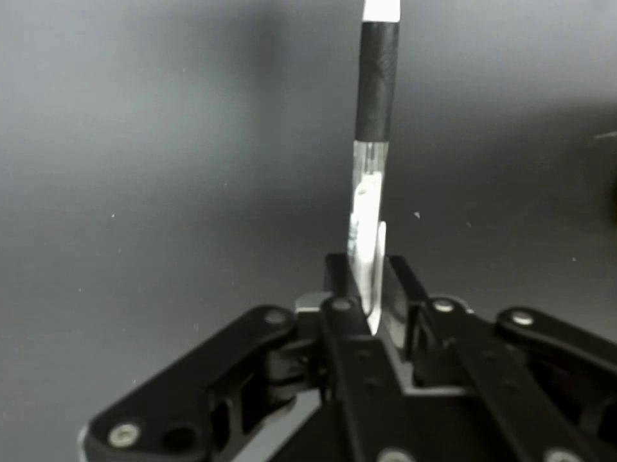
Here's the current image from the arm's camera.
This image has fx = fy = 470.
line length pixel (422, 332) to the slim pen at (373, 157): 57 mm
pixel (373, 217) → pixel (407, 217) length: 84 mm
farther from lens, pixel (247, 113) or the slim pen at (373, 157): pixel (247, 113)
